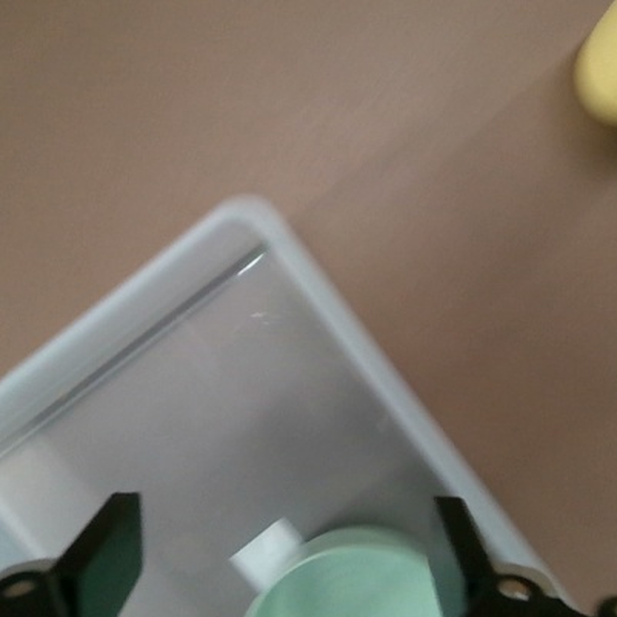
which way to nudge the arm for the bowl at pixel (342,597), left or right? right
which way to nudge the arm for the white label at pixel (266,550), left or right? left
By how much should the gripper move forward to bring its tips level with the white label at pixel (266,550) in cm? 16 centimetres
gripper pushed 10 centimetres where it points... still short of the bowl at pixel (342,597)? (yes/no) yes
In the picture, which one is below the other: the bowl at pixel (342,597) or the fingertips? the bowl at pixel (342,597)
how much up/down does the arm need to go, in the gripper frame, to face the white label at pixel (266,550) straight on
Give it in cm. 10 centimetres down
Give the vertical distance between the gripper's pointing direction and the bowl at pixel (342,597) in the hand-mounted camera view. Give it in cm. 12 centimetres down
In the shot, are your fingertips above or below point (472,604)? above
